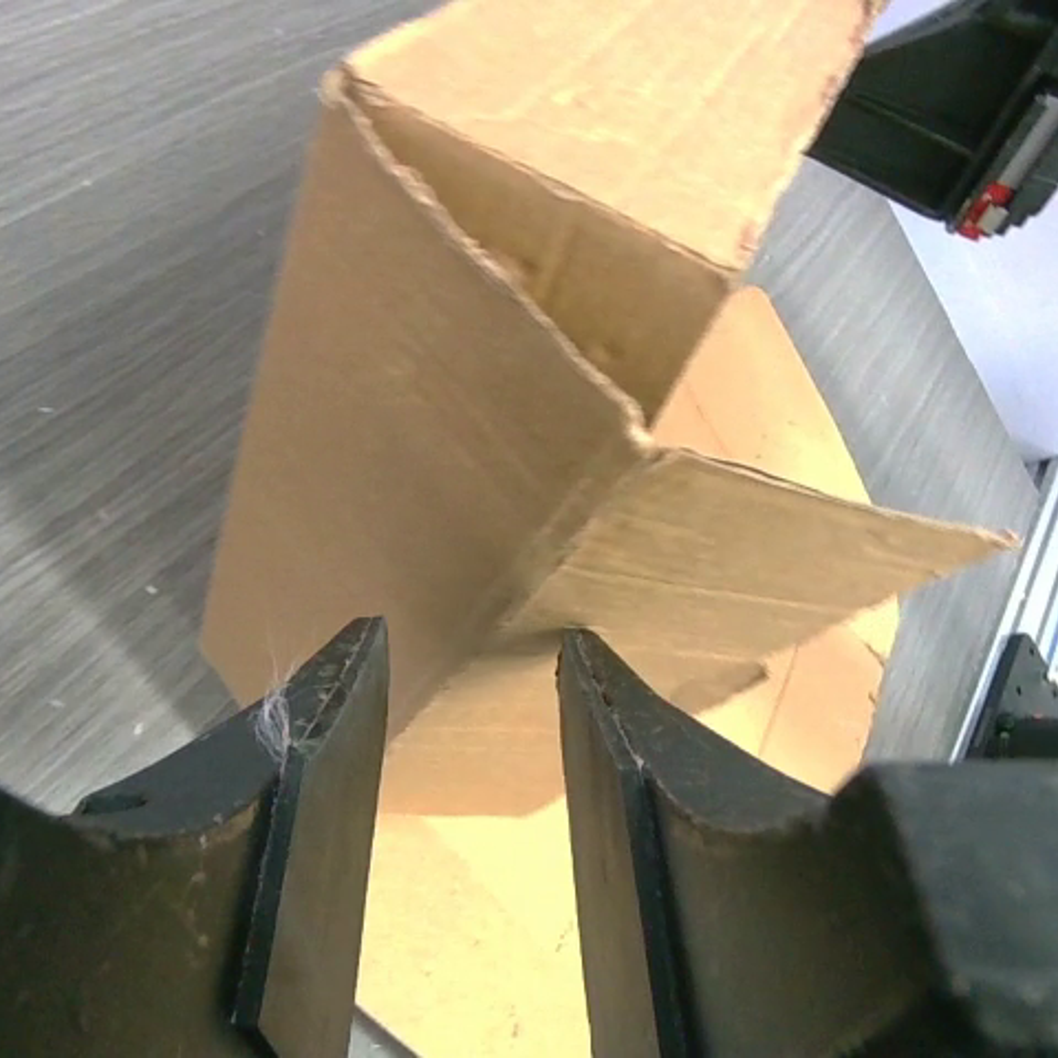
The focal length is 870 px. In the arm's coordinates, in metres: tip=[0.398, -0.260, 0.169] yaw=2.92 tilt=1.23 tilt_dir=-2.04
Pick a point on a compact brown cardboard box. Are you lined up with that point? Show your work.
Compact brown cardboard box: pixel (479, 463)
Going straight down, the gripper lands at: (464, 631)
Error right in the picture: about -0.013 m
Error up in the picture: about 0.021 m
Picture right, in the arm's axes = (cos(yaw), sin(yaw)) = (cos(2.92), sin(2.92)) = (-0.976, 0.220)
Picture up, in the arm's axes = (-sin(yaw), cos(yaw)) = (-0.220, -0.976)
Move = error right * picture right + error up * picture up = -0.013 * (-0.976, 0.220) + 0.021 * (-0.220, -0.976) = (0.008, -0.023) m
Goal = tip + move = (0.398, -0.260) + (0.008, -0.023) = (0.406, -0.283) m
Length of the move = sqrt(0.008^2 + (-0.023)^2) = 0.024 m
Lined up (within 0.02 m)? 0.024 >= 0.02, so no
